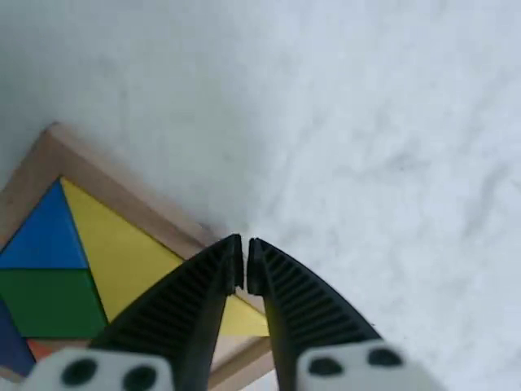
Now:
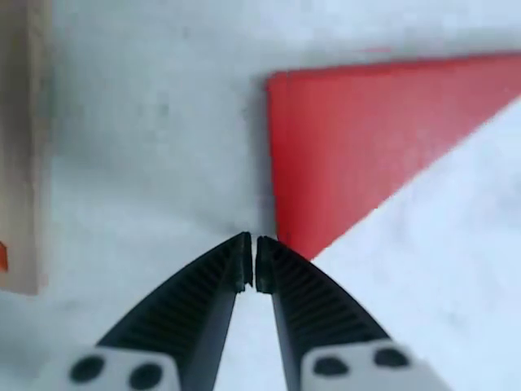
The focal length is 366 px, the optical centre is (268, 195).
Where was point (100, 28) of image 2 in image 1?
hidden
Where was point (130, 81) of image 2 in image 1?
hidden
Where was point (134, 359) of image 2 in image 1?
on the gripper
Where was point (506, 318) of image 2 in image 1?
out of view
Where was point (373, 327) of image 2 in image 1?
on the gripper
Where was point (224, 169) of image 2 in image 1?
hidden
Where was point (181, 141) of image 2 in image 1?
hidden
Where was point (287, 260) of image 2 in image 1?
on the gripper
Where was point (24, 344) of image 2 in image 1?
out of view
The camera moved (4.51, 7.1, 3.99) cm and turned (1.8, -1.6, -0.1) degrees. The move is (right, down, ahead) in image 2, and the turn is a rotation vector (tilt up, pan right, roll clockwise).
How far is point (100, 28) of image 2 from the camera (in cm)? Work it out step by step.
Match in image 1: hidden, so can't triangulate
Depth ≈ 9.6 cm
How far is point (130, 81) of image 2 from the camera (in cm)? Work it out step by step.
Match in image 1: hidden, so can't triangulate
Depth ≈ 10.2 cm
